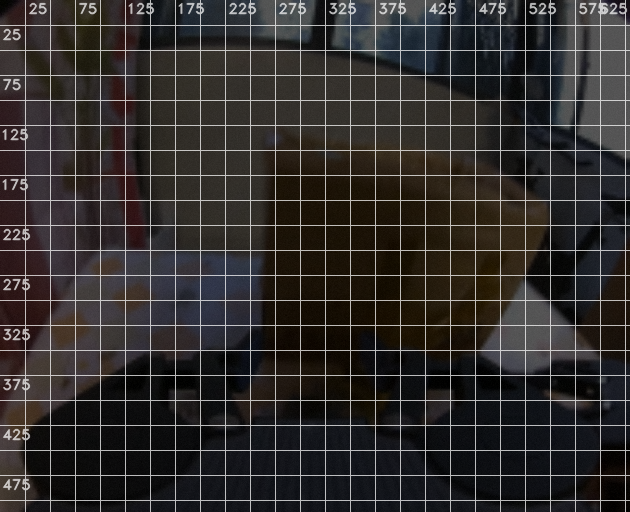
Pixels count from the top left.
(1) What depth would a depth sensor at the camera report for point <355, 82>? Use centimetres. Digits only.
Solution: 121
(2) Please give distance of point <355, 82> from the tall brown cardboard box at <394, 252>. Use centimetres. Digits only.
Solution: 131
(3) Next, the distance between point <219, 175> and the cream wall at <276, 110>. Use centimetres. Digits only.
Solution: 40
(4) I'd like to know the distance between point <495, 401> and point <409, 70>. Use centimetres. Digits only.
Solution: 174
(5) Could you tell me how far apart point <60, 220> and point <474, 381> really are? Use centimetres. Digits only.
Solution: 55
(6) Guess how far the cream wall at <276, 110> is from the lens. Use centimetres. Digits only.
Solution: 121
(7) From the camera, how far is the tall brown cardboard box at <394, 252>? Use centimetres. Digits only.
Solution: 25
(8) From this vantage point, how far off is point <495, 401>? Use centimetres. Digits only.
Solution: 6
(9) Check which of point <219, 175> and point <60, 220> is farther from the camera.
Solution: point <219, 175>
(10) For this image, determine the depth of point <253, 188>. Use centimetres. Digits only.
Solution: 139
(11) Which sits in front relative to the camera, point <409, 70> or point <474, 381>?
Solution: point <474, 381>
